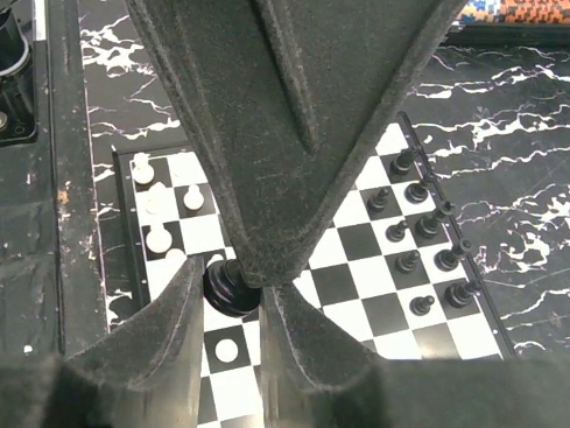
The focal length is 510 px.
<question>Tell me the distance between the point at (124, 353) and the point at (124, 259).
Options: 13.7 in | 7.7 in</question>
<answer>13.7 in</answer>
<question>Give the depth of the point at (457, 84) relative to the camera.
Options: 22.0 in | 13.1 in | 7.8 in</question>
<answer>22.0 in</answer>
<question>What depth would a depth sensor at the camera report for the point at (393, 299)?
Options: 32.5 in | 129.2 in | 16.3 in | 64.8 in</question>
<answer>16.3 in</answer>
<question>Of the point at (124, 259) and the point at (530, 102), which has the smaller depth?
Options: the point at (124, 259) | the point at (530, 102)</question>
<answer>the point at (124, 259)</answer>
<question>Let me know the depth of the point at (253, 161).
Options: 2.5 in | 4.2 in</question>
<answer>4.2 in</answer>
<question>What depth would a depth sensor at the camera report for the point at (124, 353)?
Options: 5.5 in | 10.1 in | 3.0 in</question>
<answer>3.0 in</answer>
